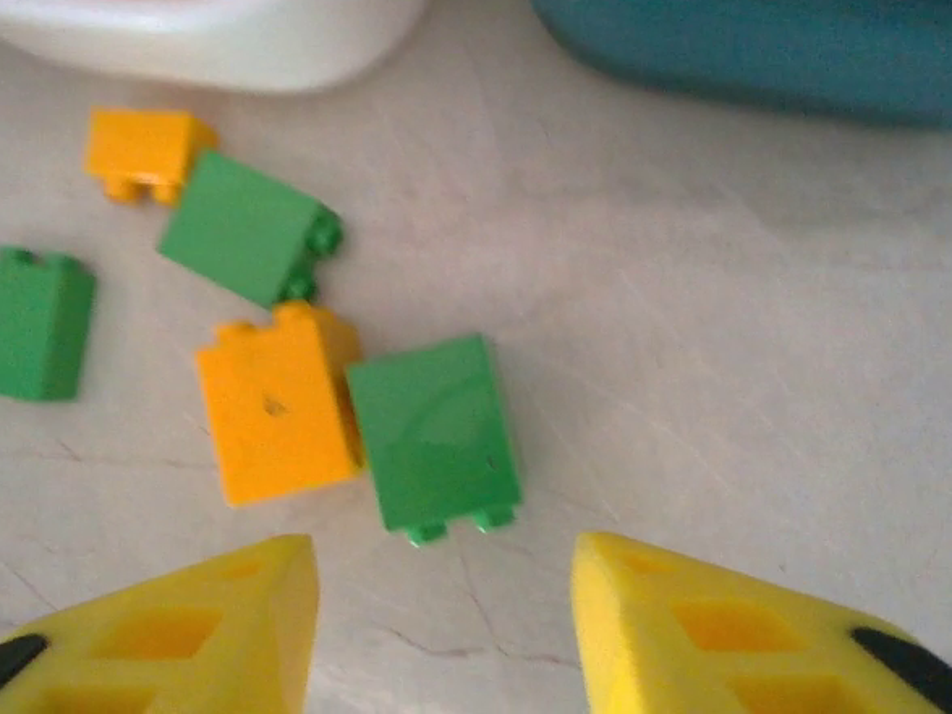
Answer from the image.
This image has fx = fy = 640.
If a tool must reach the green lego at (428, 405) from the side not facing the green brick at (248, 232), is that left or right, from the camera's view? right
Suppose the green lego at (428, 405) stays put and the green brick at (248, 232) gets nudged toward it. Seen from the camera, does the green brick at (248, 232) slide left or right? right
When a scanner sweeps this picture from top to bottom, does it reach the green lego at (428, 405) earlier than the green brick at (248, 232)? no
